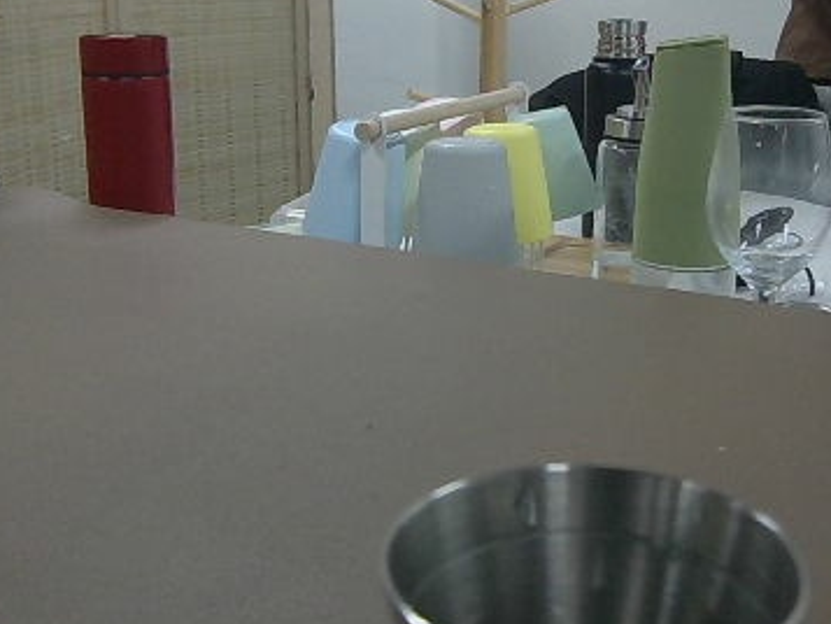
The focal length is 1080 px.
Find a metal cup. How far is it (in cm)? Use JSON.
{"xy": [571, 597], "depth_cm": 15.5}
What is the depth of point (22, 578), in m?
0.320
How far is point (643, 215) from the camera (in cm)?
72.4
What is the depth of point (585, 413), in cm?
44.0
